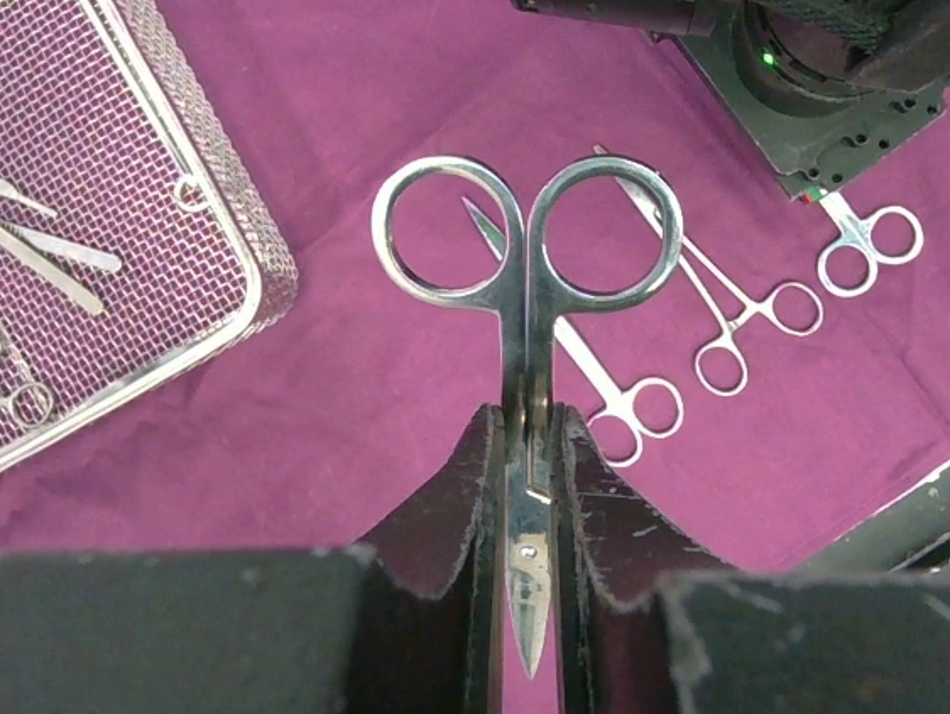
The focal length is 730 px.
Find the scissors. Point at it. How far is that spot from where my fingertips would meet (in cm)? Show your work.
Where the fingertips would meet: at (530, 413), depth ≈ 14.9 cm
Scissors: at (854, 225), depth ≈ 35.4 cm
Ahead = object depth - fingertip depth = 35.4 - 14.9 = 20.5 cm
Right of the fingertips ≈ 15.8 cm
Down from the fingertips ≈ -6.4 cm
Total distance = √(ahead² + right² + down²) = √(20.5² + 15.8² + (-6.4)²) = 26.7 cm
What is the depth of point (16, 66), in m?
0.388
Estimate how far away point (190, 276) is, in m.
0.391
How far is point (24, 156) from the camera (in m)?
0.391
